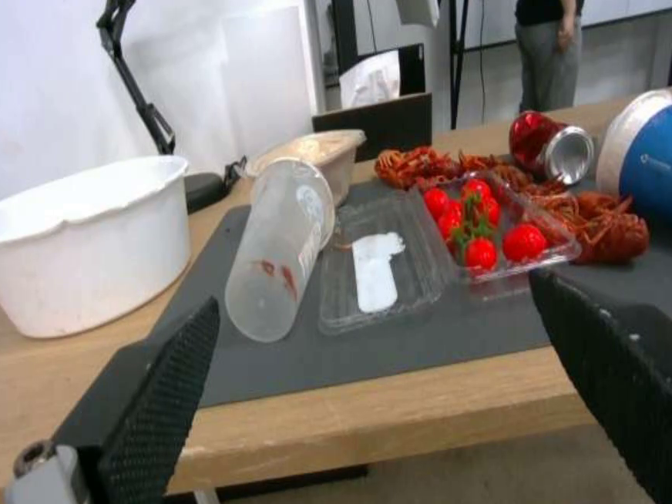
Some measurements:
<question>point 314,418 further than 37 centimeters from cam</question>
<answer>no</answer>
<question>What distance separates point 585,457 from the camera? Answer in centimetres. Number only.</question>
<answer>105.7</answer>
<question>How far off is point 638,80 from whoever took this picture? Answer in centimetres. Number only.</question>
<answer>280.5</answer>
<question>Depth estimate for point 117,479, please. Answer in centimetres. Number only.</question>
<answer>6.9</answer>
